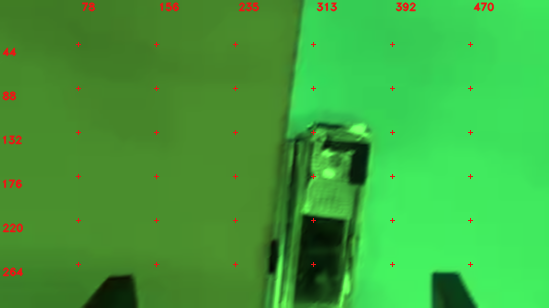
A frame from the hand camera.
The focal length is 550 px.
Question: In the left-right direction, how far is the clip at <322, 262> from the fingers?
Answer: 9 mm right

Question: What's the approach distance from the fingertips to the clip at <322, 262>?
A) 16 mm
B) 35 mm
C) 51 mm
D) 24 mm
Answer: B)

